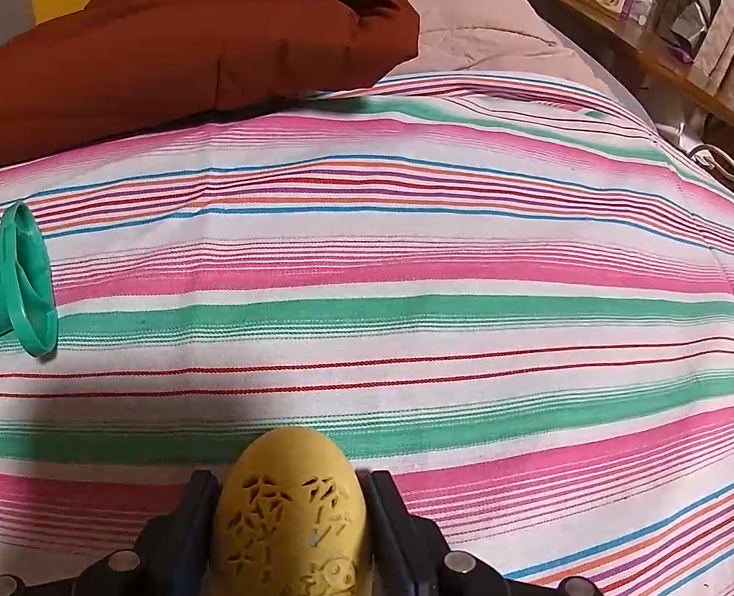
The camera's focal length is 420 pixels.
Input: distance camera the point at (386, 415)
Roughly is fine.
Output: I'd say 13 cm.
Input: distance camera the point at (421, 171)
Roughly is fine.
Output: I'd say 20 cm.
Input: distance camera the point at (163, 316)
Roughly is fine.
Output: I'd say 14 cm.
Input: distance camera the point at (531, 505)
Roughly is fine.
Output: I'd say 12 cm.
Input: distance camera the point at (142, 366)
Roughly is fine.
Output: I'd say 13 cm.
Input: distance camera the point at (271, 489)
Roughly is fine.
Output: I'd say 9 cm.
